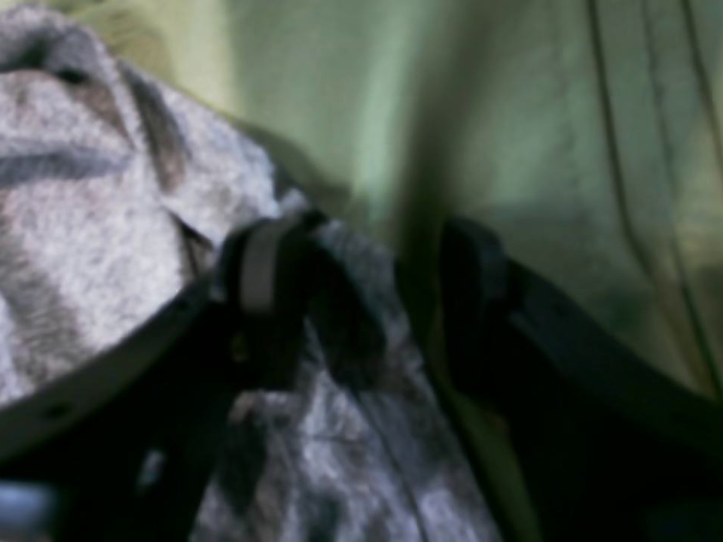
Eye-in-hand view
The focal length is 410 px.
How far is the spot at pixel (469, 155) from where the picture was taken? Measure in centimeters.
12.2 centimeters
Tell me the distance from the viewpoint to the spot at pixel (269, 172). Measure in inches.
4.8 inches
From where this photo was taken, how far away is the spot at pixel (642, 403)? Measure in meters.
0.055 meters
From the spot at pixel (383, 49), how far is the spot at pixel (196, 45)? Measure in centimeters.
6.4 centimeters
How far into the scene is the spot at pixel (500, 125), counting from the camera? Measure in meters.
0.122 meters
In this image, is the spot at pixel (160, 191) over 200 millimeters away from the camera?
no
